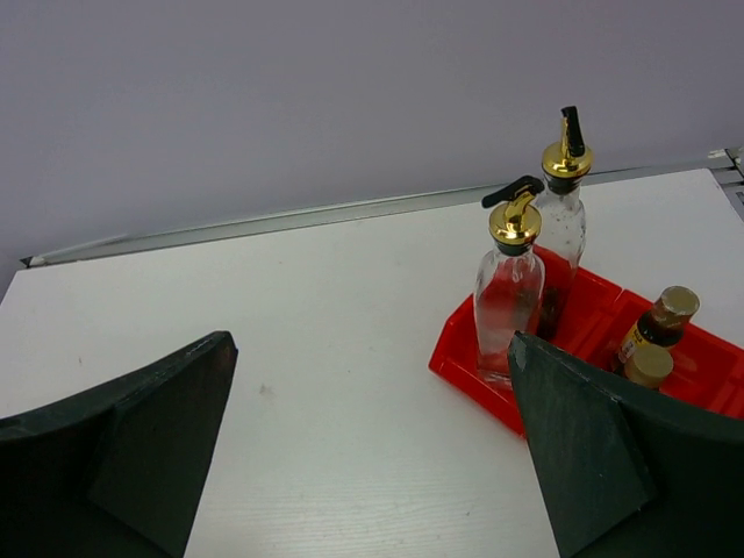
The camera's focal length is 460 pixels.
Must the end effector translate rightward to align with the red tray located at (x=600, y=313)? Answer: yes
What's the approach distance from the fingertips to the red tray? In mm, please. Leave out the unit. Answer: 192
